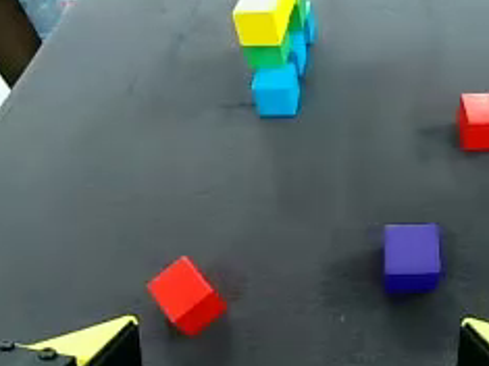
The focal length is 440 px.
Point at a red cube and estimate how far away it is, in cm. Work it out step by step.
Location: (182, 290)
Endpoints: (164, 271), (206, 323)
Size in the image = √((206 − 164)² + (323 − 271)²) = 67 px
Physical size ≈ 3.9 cm
Depth = focal length × physical size ÷ size in the image = 440 × 3.9 ÷ 67 = 25.6 cm
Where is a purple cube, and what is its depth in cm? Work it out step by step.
Location: (413, 260)
Endpoints: (412, 225), (412, 292)
Size in the image = 292 − 225 = 67 px
Physical size ≈ 3.8 cm
Depth = focal length × physical size ÷ size in the image = 440 × 3.8 ÷ 67 = 25.0 cm
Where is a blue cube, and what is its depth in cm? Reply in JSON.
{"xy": [273, 84], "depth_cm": 32.6}
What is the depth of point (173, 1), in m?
0.491
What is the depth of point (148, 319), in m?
0.258
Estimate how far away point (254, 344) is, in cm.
24.2
